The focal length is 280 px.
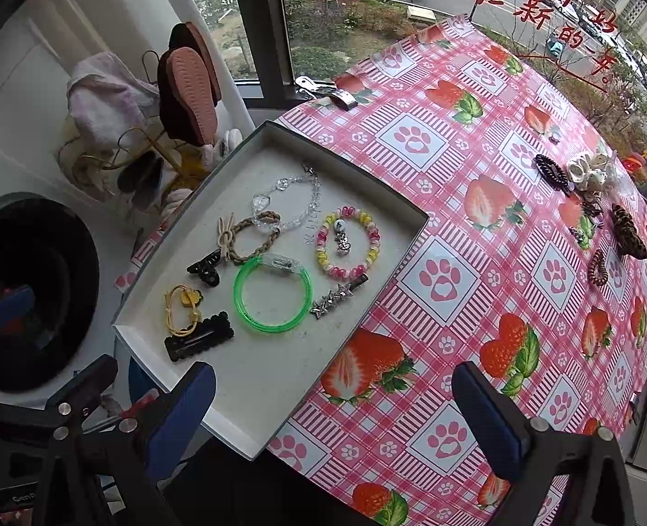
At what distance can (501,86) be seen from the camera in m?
0.353

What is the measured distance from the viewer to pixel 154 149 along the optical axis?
65.6 centimetres

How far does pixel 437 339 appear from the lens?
267 mm

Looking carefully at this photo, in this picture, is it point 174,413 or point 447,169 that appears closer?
point 174,413

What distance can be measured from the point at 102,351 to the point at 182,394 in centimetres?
101.4

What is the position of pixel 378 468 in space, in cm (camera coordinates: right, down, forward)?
(5.8, 21.9, 23.8)

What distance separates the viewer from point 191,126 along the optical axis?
47.2 cm

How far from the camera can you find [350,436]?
0.249 metres

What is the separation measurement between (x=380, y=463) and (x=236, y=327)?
0.697 feet

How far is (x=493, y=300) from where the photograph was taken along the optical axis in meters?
0.274

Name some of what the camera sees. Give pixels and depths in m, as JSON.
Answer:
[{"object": "tray", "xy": [267, 402], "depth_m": 0.254}, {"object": "table", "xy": [455, 320], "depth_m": 0.271}]

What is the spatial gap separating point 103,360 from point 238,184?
245mm

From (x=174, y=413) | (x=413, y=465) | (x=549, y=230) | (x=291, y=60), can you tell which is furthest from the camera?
(x=291, y=60)

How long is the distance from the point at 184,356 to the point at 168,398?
0.695ft

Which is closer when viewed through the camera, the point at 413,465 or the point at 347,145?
the point at 413,465

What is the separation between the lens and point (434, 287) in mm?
278

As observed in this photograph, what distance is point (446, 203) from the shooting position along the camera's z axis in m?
0.301

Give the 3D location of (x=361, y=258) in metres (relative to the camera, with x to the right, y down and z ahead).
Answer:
(0.039, -0.005, 0.283)
